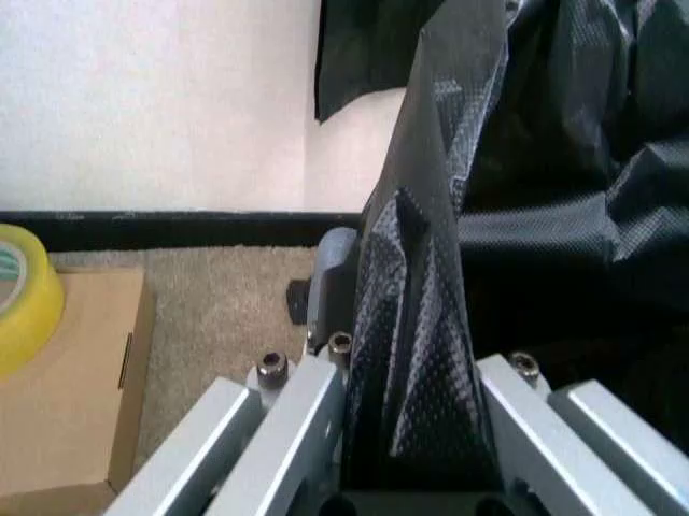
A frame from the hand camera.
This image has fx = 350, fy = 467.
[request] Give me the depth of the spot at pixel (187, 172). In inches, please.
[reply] 17.9
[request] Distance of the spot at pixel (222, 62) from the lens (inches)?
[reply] 15.2
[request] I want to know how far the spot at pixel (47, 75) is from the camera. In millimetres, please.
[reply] 359
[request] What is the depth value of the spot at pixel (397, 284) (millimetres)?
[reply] 84
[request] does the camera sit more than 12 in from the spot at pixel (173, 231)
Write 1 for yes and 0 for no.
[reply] 1
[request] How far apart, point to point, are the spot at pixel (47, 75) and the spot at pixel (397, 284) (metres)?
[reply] 0.448
